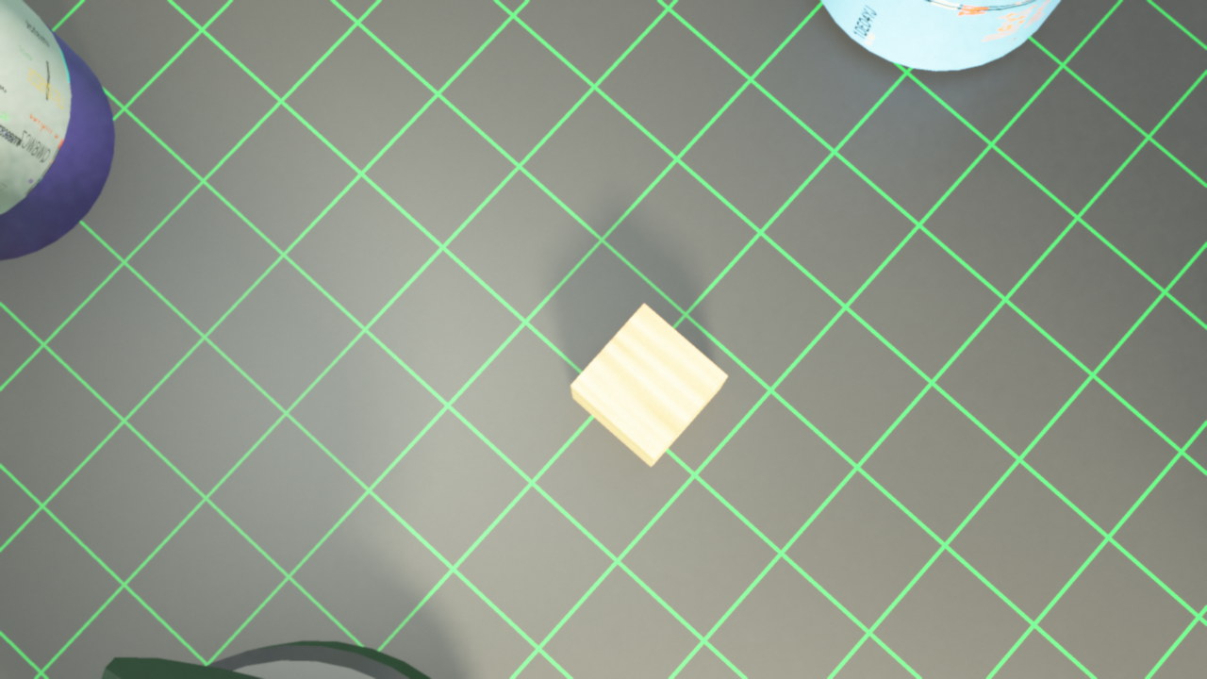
Please tell me the depth of the cube seen at <647, 385> as seen from the camera.
43cm
depth from camera for point <67, 207>
46cm
Please report the distance between the lens and point <650, 301>.
47cm
Give me the depth of point <743, 492>.
46cm
Please determine how far apart point <57, 76> and the cube seen at <647, 385> are.
19cm
the depth at point <57, 76>?
43cm
Based on this photo, what's the distance between point <48, 108> and point <743, 492>?
23cm
How far do you reckon point <650, 301> is from point <74, 492>?
18cm
